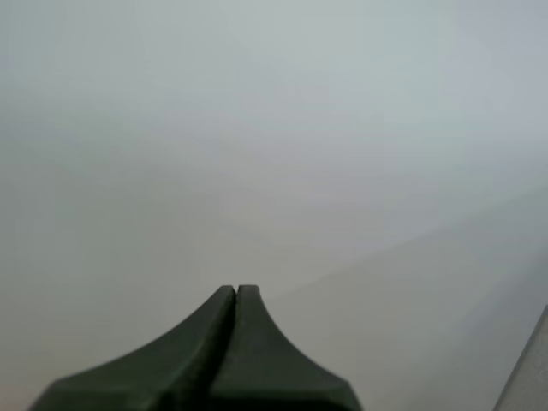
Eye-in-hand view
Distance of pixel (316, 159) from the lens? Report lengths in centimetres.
40.9 centimetres
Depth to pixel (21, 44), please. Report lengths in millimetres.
370 millimetres
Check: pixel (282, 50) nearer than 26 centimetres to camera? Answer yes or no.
No
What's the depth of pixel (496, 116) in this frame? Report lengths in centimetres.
39.2 centimetres
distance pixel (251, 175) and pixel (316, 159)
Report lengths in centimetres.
8.3 centimetres
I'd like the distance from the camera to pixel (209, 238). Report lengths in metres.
0.440 metres
